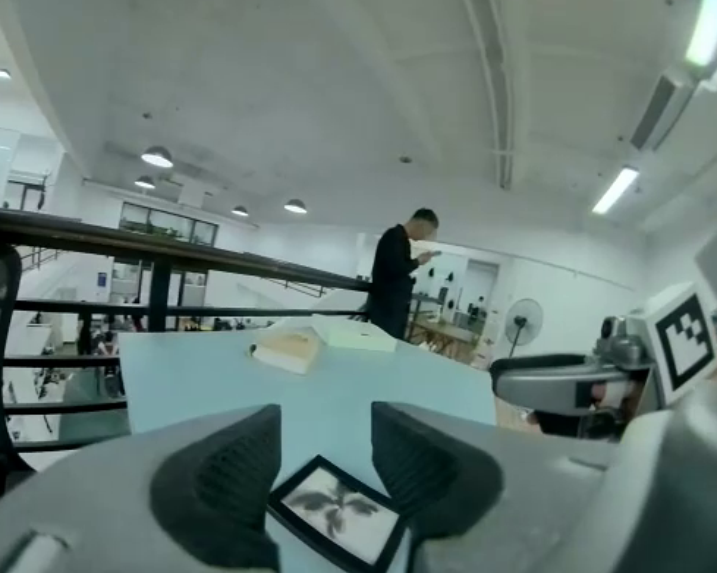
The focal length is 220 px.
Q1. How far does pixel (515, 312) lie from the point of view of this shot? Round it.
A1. The camera is 3.5 metres from pixel (515, 312).

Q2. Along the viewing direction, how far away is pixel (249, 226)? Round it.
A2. 5.5 metres from the camera.

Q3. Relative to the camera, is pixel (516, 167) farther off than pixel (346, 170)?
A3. No

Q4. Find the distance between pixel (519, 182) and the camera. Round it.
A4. The depth is 3.5 metres.

